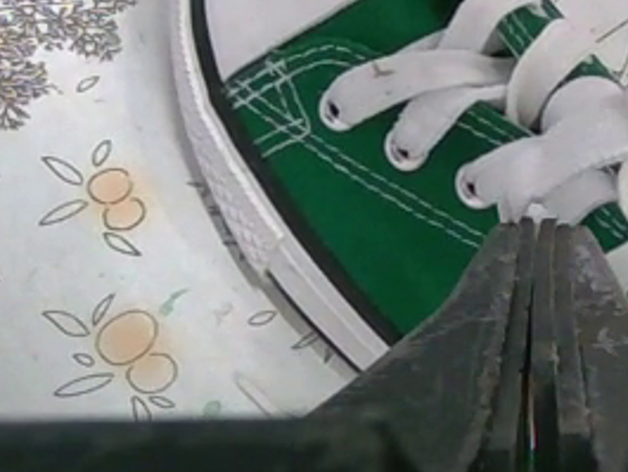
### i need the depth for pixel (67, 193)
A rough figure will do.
Roughly 0.25 meters.

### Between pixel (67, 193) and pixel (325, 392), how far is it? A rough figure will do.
Roughly 0.08 meters.

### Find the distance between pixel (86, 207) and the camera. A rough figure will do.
Roughly 0.25 meters.

